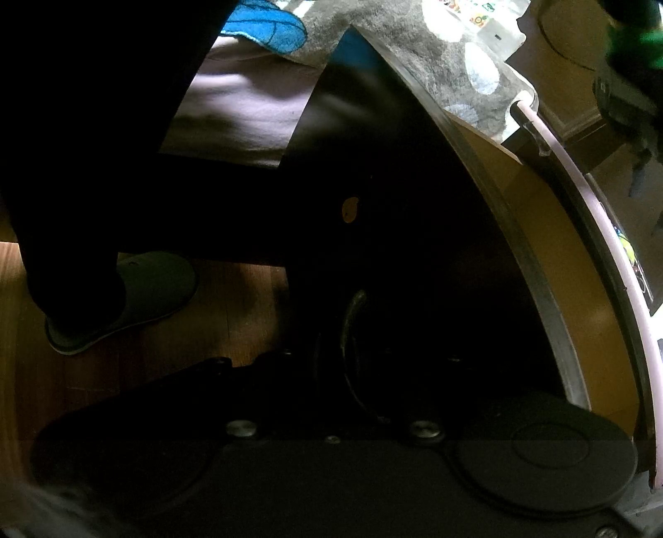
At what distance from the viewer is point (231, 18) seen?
21.6 cm

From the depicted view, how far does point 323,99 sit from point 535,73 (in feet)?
1.712

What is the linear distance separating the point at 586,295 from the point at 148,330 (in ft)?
1.917

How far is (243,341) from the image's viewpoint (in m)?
0.437

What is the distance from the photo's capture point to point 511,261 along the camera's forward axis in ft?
0.294

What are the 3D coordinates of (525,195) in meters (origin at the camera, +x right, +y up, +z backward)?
(0.261, 0.098, -0.354)

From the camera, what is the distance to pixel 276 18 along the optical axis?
0.219m

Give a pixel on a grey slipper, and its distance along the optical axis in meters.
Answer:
(136,297), 0.347 meters

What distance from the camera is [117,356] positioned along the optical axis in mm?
333

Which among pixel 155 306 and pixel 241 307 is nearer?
pixel 155 306

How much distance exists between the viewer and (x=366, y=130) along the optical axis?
0.168 meters

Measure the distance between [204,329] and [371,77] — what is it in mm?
391

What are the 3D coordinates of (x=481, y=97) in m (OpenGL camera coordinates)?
(0.204, 0.237, -0.346)

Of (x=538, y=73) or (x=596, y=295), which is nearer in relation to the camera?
(x=596, y=295)

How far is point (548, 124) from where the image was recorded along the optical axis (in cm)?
40.2

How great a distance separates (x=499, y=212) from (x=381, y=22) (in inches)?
11.02

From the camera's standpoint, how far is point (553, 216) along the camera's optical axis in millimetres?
322

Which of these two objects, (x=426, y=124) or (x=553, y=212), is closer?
(x=426, y=124)

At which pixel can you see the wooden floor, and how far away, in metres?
(231,306), 0.452 metres
